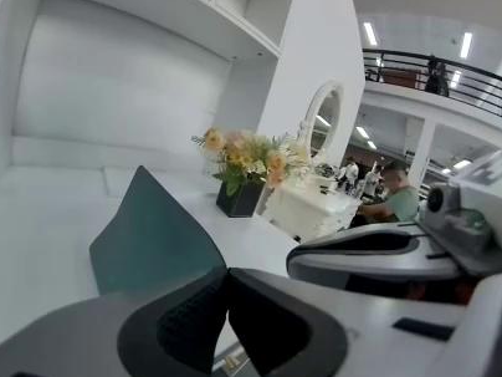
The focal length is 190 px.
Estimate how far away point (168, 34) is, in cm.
53.5
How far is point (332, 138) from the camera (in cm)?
153.0
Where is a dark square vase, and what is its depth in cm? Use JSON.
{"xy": [241, 205], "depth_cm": 52.2}
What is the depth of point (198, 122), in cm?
74.1
